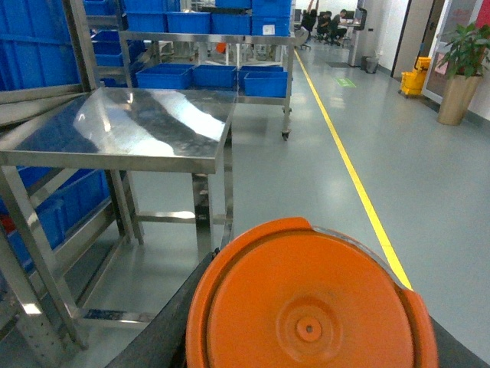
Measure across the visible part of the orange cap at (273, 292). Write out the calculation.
Real size ≈ 4.8 cm
Opposite edges: (195, 292), (415, 292)
Size in pixels = 415 − 195 = 220 px
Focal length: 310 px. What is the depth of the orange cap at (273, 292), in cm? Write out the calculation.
Depth = focal length × real size ÷ size in pixels = 310 × 4.8 ÷ 220 = 6.8 cm
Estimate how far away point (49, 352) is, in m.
0.977
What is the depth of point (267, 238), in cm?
7.0
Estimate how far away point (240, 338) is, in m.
0.065
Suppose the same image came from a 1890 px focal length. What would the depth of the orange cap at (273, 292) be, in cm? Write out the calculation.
Depth = focal length × real size ÷ size in pixels = 1890 × 4.8 ÷ 220 = 41.2 cm
